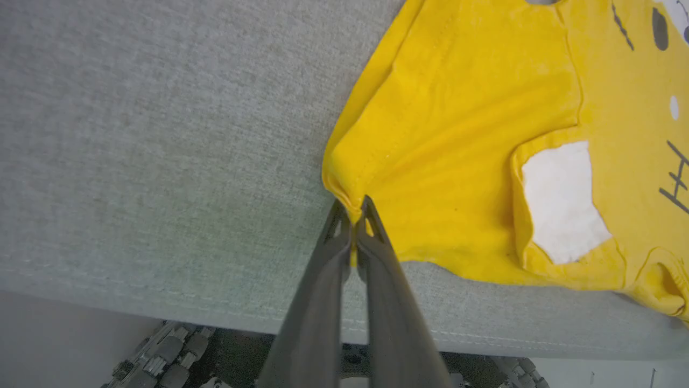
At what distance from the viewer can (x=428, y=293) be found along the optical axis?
149mm

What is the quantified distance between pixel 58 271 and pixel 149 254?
3.2 centimetres

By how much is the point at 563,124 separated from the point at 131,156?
0.210m

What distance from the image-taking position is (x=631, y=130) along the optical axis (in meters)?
0.168

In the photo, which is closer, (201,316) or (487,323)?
(201,316)

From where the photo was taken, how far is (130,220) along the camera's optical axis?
0.096 metres

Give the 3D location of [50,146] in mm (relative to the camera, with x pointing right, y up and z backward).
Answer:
(-99, 13, -85)

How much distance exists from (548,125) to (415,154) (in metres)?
0.086

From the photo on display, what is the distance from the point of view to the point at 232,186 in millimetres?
104

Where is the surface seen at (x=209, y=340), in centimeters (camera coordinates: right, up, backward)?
(-16.4, -19.4, -32.0)

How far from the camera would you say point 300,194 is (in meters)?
0.113

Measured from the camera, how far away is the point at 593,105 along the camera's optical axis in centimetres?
15.3

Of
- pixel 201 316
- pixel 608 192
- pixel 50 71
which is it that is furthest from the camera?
pixel 608 192

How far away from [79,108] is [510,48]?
7.21 inches

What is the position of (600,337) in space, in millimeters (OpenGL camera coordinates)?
(221, -131, -211)

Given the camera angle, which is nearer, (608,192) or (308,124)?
(308,124)

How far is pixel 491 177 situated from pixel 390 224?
0.061 metres

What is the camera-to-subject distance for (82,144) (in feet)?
0.287

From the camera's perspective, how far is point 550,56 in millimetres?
135

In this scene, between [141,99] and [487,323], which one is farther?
[487,323]

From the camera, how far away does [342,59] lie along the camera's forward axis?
0.348 ft

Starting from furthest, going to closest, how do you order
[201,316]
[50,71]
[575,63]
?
[575,63], [201,316], [50,71]

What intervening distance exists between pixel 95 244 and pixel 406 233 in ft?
0.416
